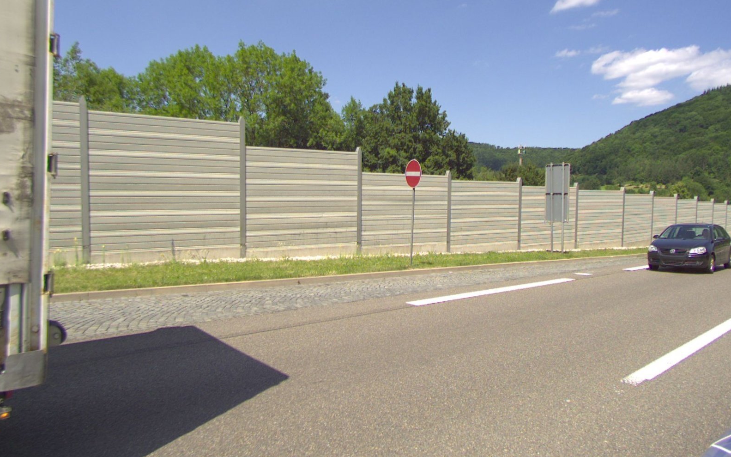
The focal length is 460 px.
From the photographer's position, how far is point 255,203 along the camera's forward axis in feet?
44.7

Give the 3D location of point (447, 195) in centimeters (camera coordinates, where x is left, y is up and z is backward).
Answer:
(-310, 122, -1749)

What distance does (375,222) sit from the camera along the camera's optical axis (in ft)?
52.1

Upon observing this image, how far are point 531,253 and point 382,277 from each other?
7872mm

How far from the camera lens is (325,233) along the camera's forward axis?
14.9m

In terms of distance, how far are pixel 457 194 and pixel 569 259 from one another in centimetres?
453

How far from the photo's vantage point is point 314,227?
1470 cm

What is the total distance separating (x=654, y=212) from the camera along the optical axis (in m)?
26.3

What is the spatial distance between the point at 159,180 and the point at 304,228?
445cm

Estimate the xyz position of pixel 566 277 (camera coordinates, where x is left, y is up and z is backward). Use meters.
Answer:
(-5.16, -1.20, -11.94)

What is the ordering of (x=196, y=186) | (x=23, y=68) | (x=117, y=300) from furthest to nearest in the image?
(x=196, y=186)
(x=117, y=300)
(x=23, y=68)

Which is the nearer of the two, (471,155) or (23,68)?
(23,68)

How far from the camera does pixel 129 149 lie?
11.8 meters

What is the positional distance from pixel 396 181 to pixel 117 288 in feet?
33.3

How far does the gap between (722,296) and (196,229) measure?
1233 cm

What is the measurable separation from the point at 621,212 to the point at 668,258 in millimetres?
10457

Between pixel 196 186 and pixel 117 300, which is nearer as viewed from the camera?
pixel 117 300

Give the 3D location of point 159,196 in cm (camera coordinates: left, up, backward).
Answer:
(558, 83, -1226)

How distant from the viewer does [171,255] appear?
40.8 feet

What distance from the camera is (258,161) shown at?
44.6 ft

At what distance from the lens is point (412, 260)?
13.4 m

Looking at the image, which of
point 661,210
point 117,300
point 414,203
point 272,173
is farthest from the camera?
point 661,210

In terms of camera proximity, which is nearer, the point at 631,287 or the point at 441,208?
the point at 631,287
